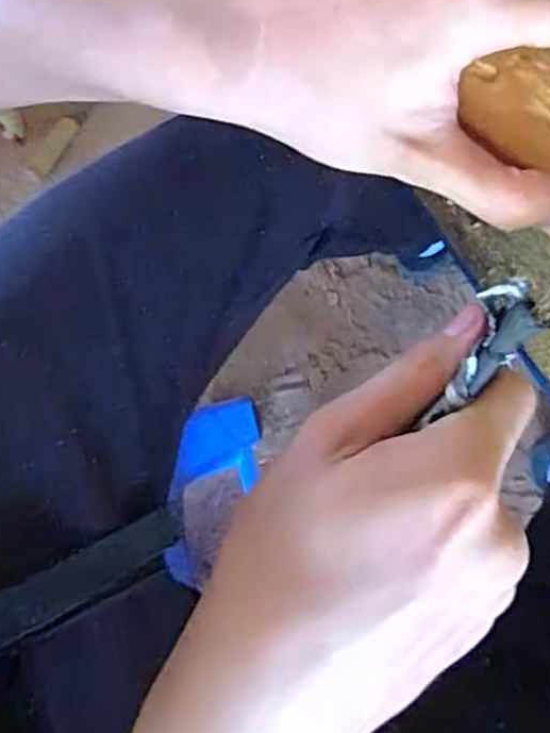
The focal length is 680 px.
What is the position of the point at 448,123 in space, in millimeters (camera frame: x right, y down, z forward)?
(55, -78, 199)

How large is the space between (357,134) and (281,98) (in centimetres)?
2.7

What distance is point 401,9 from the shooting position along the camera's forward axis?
18.0 cm

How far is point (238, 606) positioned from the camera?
0.21 metres

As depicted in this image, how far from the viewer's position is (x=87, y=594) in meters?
0.42

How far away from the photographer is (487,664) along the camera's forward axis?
60.7 centimetres

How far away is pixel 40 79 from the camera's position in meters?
0.23

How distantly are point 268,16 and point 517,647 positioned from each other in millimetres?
567

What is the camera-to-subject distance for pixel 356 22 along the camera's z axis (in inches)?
7.31

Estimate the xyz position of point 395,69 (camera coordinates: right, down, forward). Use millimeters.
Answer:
(36, -91, 188)

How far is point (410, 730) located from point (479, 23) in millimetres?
541

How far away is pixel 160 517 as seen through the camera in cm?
44.0

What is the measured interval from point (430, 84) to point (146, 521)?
32.3cm

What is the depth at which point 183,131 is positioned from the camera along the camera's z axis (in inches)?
17.94

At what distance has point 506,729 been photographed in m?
0.55

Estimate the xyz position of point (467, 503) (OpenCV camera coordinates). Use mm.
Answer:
(54, 33, 195)

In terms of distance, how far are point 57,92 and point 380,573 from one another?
0.19m
